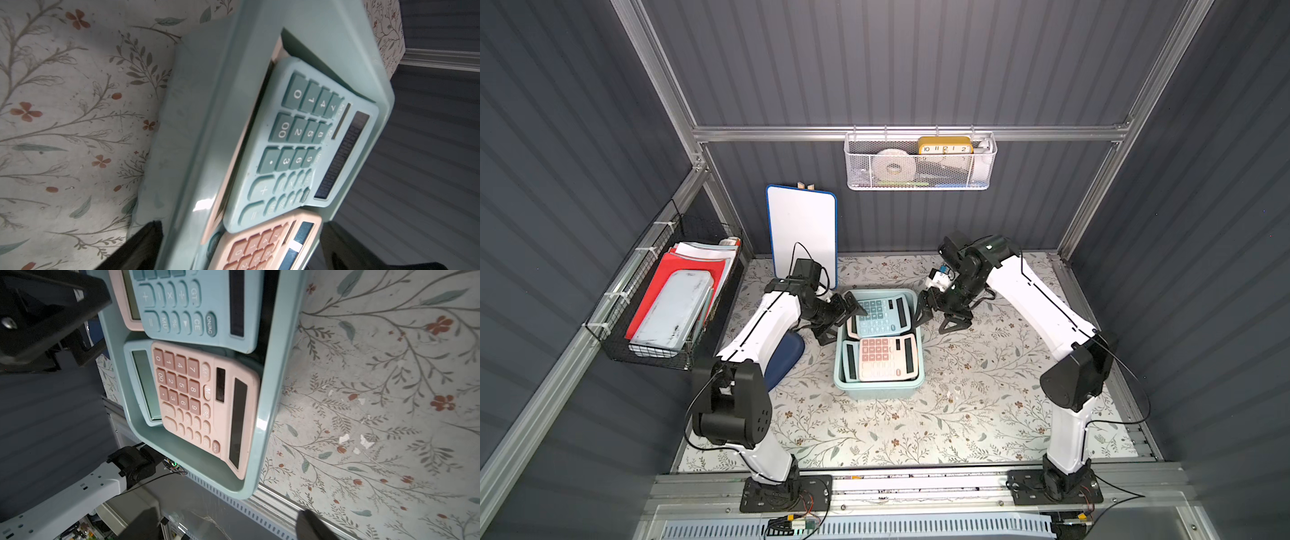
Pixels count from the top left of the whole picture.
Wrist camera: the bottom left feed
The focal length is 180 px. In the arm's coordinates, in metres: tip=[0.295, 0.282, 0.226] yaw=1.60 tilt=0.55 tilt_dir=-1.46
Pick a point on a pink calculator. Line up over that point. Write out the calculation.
Pink calculator: at (202, 400)
Where the gripper would land: (313, 383)
Gap right in the picture ≈ -0.098 m
Gap up in the picture ≈ 0.000 m
Picture right, in the arm's axes = (cos(yaw), sin(yaw)) = (cos(1.60), sin(1.60)) = (-0.029, 1.000)
Picture up, in the arm's axes = (-sin(yaw), cos(yaw)) = (-1.000, -0.029)
Move = gap right · picture right + gap up · picture up = -0.098 · (-0.029, 1.000) + 0.000 · (-1.000, -0.029) = (0.003, -0.098) m
Goal = tip + move = (0.295, 0.282) + (0.003, -0.098) = (0.298, 0.184) m
Length of the move = √(0.003² + (-0.098)²) = 0.098 m
Already lined up (within 0.02 m)? 0.098 ≥ 0.02, so no
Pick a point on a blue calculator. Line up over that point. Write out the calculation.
Blue calculator: at (190, 295)
Where the gripper would land: (313, 383)
Gap right in the picture ≈ -0.100 m
Gap up in the picture ≈ 0.097 m
Picture right, in the arm's axes = (cos(yaw), sin(yaw)) = (cos(1.60), sin(1.60)) = (-0.029, 1.000)
Picture up, in the arm's axes = (-sin(yaw), cos(yaw)) = (-1.000, -0.029)
Move = gap right · picture right + gap up · picture up = -0.100 · (-0.029, 1.000) + 0.097 · (-1.000, -0.029) = (-0.094, -0.103) m
Goal = tip + move = (0.295, 0.282) + (-0.094, -0.103) = (0.201, 0.179) m
Length of the move = √((-0.094)² + (-0.103)²) = 0.139 m
Already lined up (within 0.02 m)? 0.139 ≥ 0.02, so no
